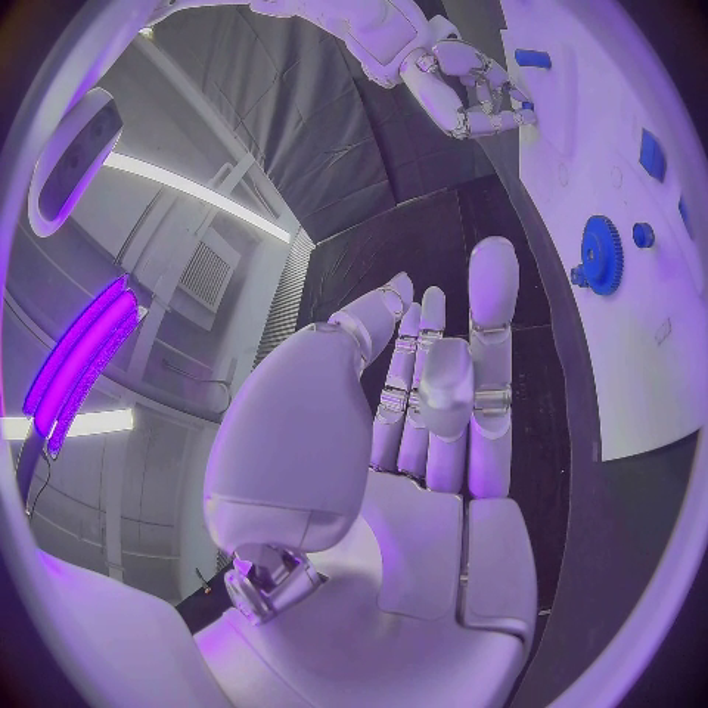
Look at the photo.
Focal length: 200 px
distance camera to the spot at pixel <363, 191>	111.0 centimeters
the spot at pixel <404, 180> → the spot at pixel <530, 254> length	78.1 centimeters
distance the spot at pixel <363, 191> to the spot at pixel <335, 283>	52.8 centimeters
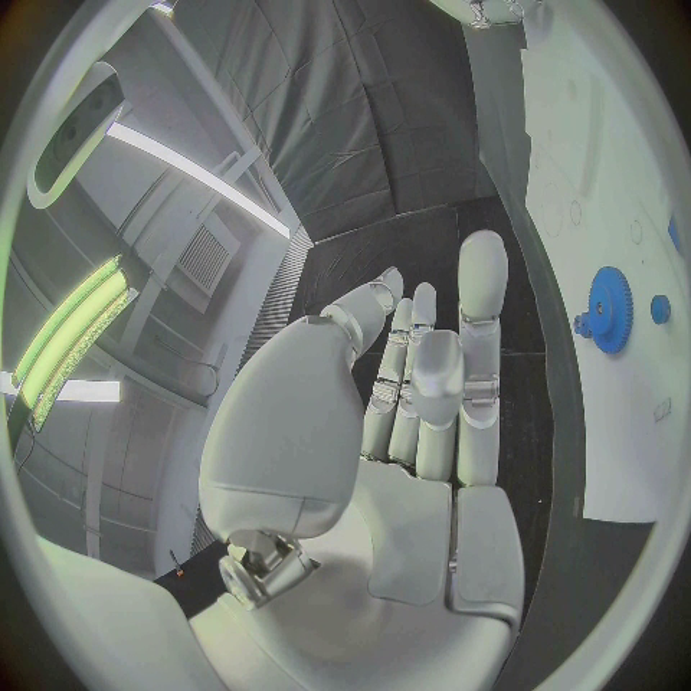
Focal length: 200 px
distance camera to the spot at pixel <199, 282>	144.0 centimeters
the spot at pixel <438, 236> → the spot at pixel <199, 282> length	192.1 centimeters
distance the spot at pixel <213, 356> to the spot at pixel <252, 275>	75.9 centimeters
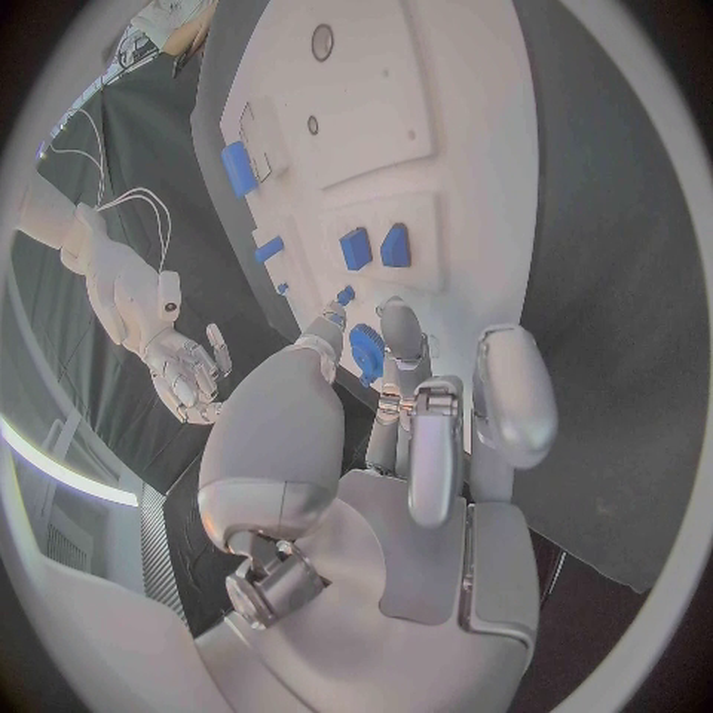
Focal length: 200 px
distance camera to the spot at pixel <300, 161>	15.1 centimeters
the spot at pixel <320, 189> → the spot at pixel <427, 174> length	10.6 centimeters
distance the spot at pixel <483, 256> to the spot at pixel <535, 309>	3.9 centimeters
